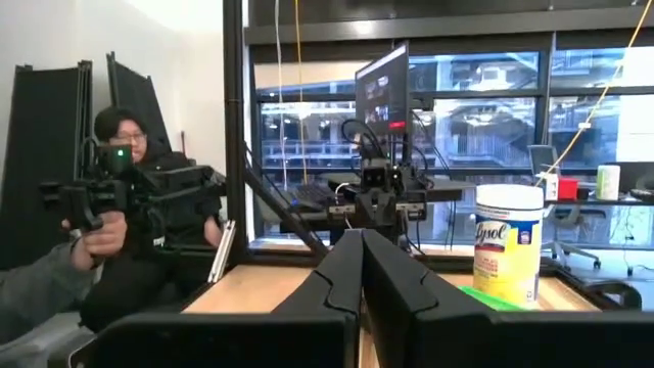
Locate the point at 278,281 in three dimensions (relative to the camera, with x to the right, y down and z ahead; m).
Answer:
(-0.120, 0.211, 0.718)

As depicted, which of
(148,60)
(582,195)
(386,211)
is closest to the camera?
(386,211)

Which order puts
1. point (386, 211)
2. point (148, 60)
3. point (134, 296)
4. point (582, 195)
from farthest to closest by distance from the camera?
point (148, 60), point (582, 195), point (134, 296), point (386, 211)

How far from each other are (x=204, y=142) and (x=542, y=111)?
11.741 feet

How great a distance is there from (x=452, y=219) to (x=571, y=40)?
2.13m

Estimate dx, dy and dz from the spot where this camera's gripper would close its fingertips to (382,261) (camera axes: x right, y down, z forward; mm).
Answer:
(1, 0, -29)

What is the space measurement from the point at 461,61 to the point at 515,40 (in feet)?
1.76

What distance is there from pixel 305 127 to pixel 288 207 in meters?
2.94

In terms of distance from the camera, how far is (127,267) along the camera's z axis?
4.272 feet

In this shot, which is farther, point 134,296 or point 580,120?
point 580,120

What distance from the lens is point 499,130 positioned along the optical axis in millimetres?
3534

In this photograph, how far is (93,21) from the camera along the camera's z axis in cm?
264.2

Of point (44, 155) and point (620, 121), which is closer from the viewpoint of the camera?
point (44, 155)

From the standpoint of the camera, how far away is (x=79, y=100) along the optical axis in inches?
89.90

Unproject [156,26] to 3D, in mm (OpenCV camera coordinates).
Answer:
(-1730, -1544, 3203)

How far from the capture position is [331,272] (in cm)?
7.3

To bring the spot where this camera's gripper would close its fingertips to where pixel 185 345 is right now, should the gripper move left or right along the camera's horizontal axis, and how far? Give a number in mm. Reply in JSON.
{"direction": "left", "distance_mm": 26}

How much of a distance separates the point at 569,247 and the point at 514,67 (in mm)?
1909

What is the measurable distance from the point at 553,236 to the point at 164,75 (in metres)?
4.22

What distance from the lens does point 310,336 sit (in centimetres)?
3.5

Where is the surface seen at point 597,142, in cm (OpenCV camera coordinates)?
(275.0, -43.4, 342.3)

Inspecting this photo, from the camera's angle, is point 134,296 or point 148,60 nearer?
point 134,296

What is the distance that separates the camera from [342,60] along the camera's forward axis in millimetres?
3555

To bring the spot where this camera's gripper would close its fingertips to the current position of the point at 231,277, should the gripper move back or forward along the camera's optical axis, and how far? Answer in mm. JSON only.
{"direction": "forward", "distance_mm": 632}

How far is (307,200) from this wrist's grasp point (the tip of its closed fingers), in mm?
1092

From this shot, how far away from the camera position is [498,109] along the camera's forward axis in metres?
3.51

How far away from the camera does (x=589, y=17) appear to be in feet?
10.20
